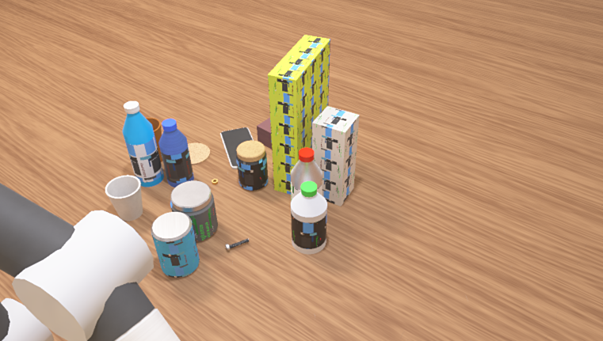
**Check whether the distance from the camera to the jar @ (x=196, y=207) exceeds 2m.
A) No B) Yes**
A

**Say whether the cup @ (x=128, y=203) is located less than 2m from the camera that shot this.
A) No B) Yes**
B

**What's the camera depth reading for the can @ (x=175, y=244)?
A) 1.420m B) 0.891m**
B

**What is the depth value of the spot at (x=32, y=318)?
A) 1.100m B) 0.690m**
B

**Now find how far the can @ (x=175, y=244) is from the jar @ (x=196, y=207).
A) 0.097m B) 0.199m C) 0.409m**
A

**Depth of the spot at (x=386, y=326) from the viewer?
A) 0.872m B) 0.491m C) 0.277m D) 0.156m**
A

